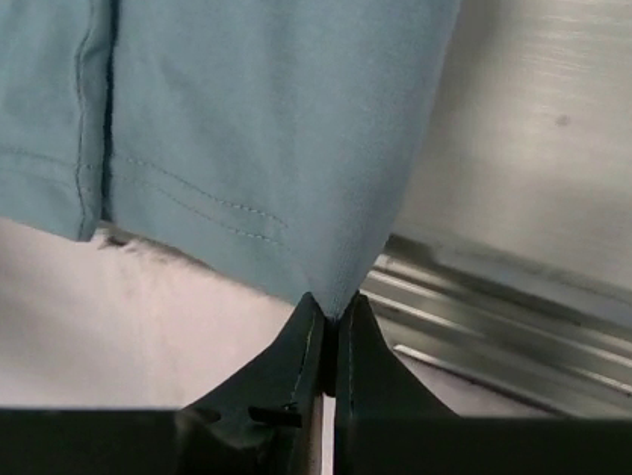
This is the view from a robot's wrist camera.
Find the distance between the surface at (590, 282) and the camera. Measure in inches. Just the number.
5.9
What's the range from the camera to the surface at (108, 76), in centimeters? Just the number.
18.2
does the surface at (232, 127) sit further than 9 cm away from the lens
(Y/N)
Y
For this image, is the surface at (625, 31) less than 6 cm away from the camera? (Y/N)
N
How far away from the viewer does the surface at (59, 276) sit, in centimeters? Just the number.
27.5
